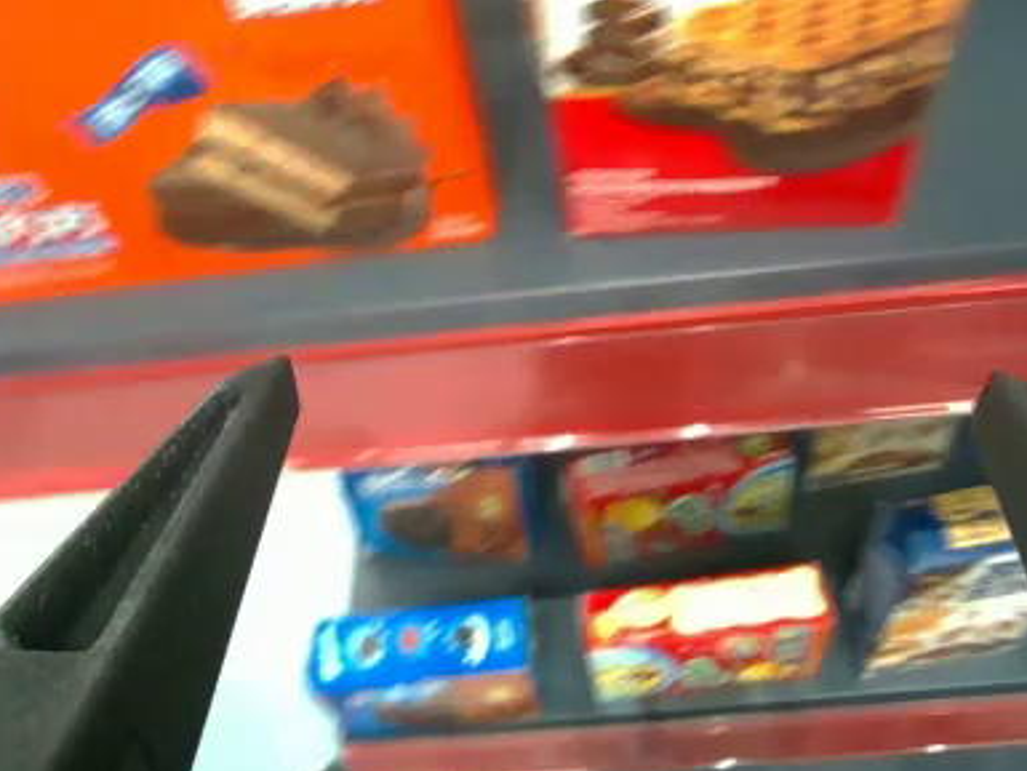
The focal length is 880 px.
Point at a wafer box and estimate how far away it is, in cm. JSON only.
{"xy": [753, 89], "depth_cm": 21.3}
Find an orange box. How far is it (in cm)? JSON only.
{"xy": [153, 116], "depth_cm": 21.6}
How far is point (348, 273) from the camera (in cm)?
25.6
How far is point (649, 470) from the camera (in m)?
0.552
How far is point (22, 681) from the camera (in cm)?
7.5
